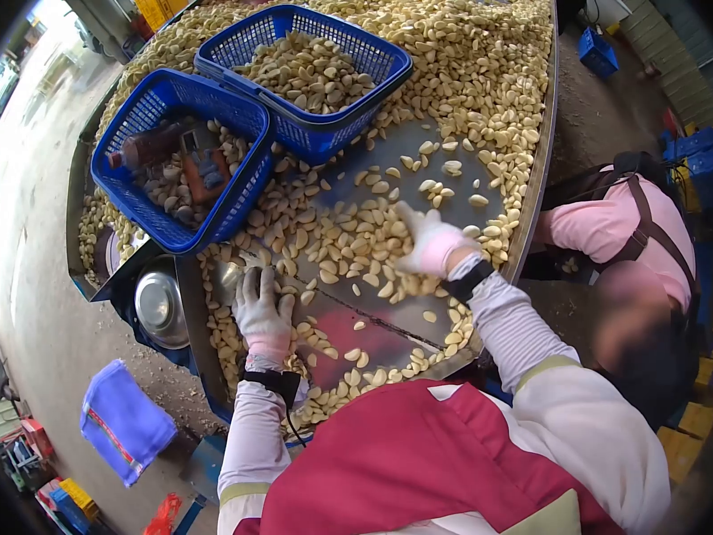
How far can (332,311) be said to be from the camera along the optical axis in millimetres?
479

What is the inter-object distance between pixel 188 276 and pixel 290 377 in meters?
0.26

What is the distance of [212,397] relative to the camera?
42.1cm

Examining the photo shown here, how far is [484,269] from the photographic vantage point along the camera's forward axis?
334 millimetres

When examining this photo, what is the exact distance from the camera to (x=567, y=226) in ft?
1.33

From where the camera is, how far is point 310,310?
0.48m

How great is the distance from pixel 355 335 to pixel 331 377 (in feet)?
0.31

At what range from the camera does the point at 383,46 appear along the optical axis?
34.6 cm

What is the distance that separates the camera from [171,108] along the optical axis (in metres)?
0.40

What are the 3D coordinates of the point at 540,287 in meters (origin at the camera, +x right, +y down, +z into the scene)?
(1.093, 0.122, 1.356)

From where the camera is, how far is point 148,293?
420 mm

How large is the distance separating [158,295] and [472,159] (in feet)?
2.24

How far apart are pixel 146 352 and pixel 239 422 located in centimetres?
142.2

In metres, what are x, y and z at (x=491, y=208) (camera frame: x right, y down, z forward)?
(0.277, -0.120, 0.504)

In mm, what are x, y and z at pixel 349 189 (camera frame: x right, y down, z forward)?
(-12, -143, 490)

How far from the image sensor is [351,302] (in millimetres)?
480

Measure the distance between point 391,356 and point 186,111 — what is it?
0.67 meters

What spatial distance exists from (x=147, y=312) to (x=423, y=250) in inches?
20.97
